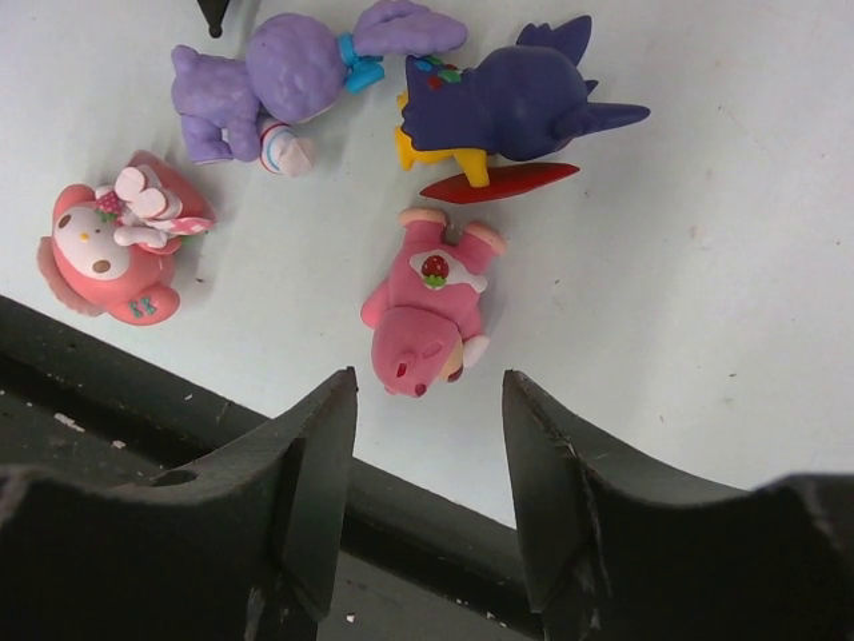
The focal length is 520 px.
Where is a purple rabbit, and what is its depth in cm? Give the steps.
Location: (287, 74)
Endpoints: (178, 114), (464, 27)
Size in the image = sqrt((464 - 178)^2 + (114 - 27)^2) = 299 px
Real size: about 9.3 cm
Distance = focal length * real size / size in the image = 520 * 9.3 / 299 = 16.2 cm
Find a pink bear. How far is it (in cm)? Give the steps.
Location: (430, 307)
Endpoints: (412, 395), (445, 214)
Size in the image = sqrt((445 - 412)^2 + (395 - 214)^2) = 184 px
Real size: about 6.4 cm
Distance = focal length * real size / size in the image = 520 * 6.4 / 184 = 18.1 cm
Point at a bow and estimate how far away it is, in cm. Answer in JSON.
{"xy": [148, 306], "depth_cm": 18.4}
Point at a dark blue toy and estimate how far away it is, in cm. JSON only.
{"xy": [514, 100], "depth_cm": 15.1}
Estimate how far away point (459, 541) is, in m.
0.223
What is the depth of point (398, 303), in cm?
18.0
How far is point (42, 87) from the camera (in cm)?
20.3
